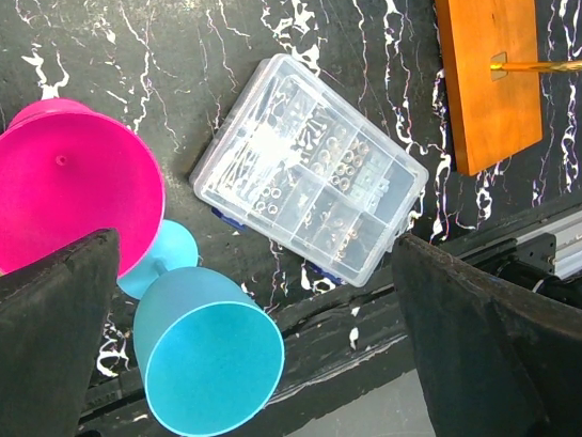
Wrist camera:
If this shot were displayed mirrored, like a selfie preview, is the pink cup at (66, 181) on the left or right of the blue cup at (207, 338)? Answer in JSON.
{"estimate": "right"}
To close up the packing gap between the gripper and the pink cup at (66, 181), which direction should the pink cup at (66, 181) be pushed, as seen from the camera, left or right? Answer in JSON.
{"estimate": "right"}
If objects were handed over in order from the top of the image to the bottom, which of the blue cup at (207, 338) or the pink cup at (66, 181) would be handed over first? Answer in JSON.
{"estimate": "the pink cup"}
